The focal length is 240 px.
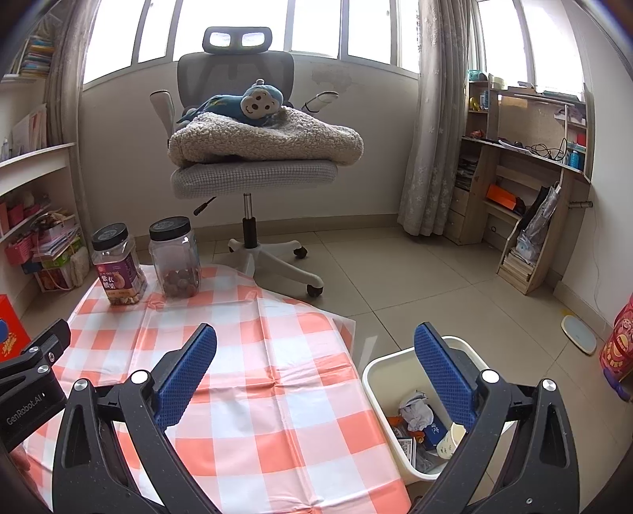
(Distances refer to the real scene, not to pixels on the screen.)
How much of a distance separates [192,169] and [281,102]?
30.4cm

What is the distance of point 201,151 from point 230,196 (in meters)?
0.793

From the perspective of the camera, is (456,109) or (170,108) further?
(456,109)

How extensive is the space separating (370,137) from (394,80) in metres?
0.440

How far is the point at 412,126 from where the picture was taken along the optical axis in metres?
1.350

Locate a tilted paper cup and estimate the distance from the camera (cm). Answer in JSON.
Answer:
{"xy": [451, 439], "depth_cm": 29.5}

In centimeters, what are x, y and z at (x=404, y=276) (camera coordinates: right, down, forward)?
(40.5, 8.4, 107.8)

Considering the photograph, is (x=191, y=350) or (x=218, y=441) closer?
(x=191, y=350)

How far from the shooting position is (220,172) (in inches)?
20.08

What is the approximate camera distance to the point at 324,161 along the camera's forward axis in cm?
64.3

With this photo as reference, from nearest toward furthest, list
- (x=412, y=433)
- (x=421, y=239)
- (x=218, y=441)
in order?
(x=218, y=441) < (x=412, y=433) < (x=421, y=239)

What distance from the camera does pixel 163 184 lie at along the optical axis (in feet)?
3.542

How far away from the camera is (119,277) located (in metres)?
0.391

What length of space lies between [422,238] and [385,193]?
38.4 centimetres

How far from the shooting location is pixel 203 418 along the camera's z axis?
0.822 feet

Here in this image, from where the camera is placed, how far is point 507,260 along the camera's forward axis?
1052mm

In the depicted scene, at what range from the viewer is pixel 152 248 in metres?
0.406

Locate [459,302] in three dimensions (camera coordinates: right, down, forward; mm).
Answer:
(617, 189, 912)

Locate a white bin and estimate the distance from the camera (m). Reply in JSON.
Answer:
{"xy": [380, 380], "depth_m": 0.370}
